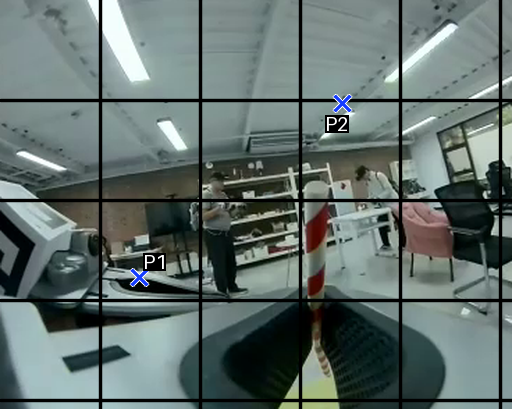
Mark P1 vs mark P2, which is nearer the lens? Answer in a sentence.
Mark P1 is the nearer one.
